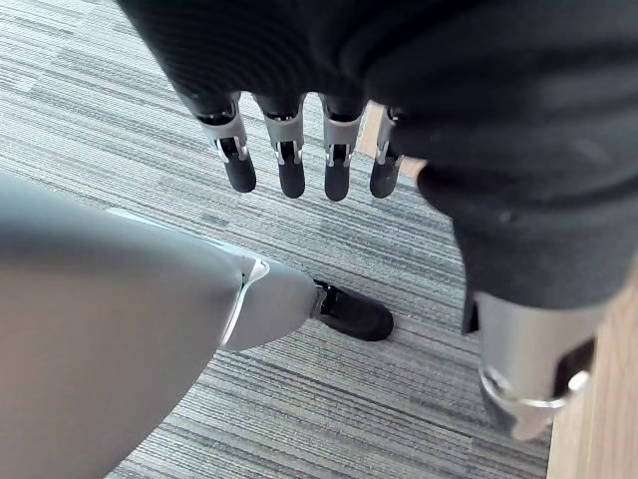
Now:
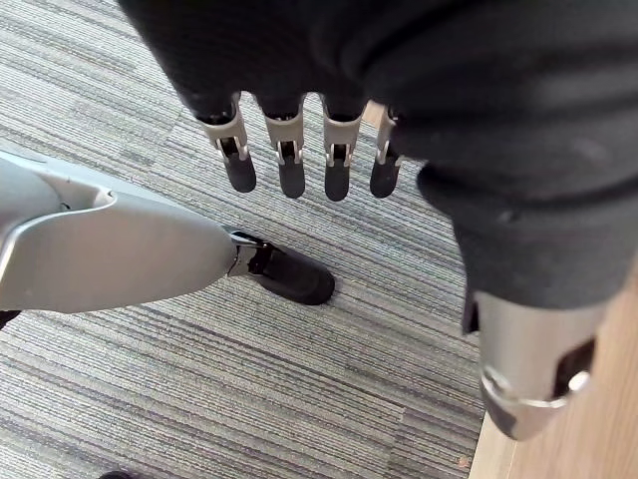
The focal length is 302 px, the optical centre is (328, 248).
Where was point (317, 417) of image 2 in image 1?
[389, 450]
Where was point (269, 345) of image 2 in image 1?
[337, 381]
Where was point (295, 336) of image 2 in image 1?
[360, 371]
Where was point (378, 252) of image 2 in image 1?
[428, 289]
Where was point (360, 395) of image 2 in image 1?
[427, 427]
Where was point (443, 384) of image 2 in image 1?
hidden
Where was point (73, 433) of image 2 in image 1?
[169, 472]
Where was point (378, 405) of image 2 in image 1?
[446, 436]
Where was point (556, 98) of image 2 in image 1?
on the gripper
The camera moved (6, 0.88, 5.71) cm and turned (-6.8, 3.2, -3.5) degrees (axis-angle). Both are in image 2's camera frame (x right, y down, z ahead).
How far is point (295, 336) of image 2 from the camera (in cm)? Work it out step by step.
Match in image 1: (360, 371)
Lens distortion: small
With the camera's turn undone = (360, 371) rotated by (6.8, -3.2, 3.5) degrees = (336, 332)
Parallax in x = 336 − 295 = 41 px
Pixels from centre = 336 − 328 = 8 px
Depth = (focal length × move right − pixels from centre × move ahead) ÷ parallax = (302 × 6 − 8 × 5.71) ÷ 41 = (1812 − 45.68) ÷ 41 = 1766.32 ÷ 41 = 43.1 cm
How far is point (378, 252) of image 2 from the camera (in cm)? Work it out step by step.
Match in image 1: (428, 289)
Lens distortion: small
With the camera's turn undone = (428, 289) rotated by (6.8, -3.2, 3.5) degrees = (407, 258)
Parallax in x = 407 − 378 = 29 px
Pixels from centre = 407 − 328 = 79 px
Depth = (focal length × move right − pixels from centre × move ahead) ÷ parallax = (302 × 6 − 79 × 5.71) ÷ 29 = (1812 − 451.09) ÷ 29 = 1360.91 ÷ 29 = 46.9 cm
